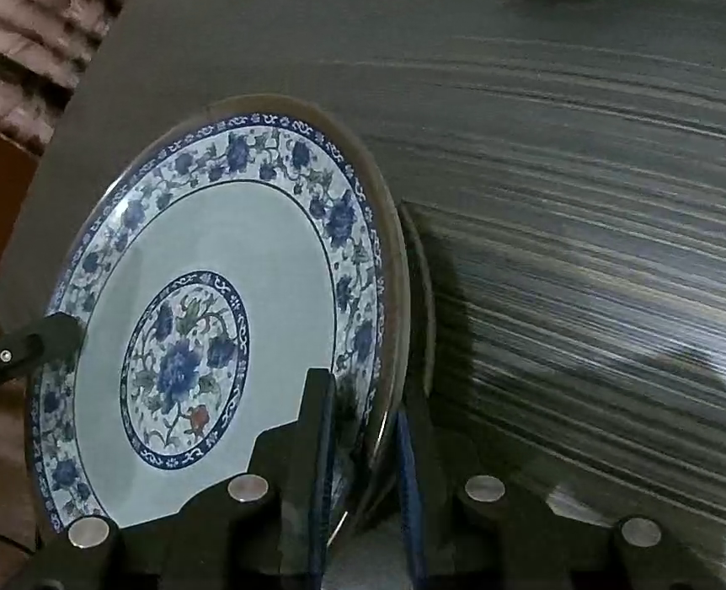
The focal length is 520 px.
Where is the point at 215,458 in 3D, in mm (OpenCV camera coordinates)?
(-52, 59, 175)

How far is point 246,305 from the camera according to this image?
177mm

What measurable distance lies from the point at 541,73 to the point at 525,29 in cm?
2.8

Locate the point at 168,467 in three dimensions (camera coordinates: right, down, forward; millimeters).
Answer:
(-77, 69, 189)

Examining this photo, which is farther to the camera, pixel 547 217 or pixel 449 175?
pixel 449 175

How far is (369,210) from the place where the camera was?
0.135 m

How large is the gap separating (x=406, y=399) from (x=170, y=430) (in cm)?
12.2

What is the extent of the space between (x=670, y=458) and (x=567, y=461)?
0.115ft

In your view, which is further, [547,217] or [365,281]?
[547,217]

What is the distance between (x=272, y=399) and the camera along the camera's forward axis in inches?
6.41

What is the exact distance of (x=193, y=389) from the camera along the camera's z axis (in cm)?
18.7

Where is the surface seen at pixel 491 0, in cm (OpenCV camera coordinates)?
(6.3, -14.1, 21.8)

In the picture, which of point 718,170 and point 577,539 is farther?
point 718,170

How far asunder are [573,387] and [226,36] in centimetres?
32.5

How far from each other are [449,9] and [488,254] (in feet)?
0.437

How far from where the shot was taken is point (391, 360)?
11.5 cm

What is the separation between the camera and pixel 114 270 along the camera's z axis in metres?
0.222

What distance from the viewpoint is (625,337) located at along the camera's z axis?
15.7cm

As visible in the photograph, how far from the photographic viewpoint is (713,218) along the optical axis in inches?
5.80

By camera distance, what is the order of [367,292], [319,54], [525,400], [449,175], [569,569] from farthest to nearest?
[319,54], [449,175], [525,400], [367,292], [569,569]

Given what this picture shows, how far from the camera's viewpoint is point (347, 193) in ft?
0.482

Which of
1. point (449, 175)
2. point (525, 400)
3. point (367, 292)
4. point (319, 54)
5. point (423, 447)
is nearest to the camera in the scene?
point (423, 447)

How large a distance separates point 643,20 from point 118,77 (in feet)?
1.441
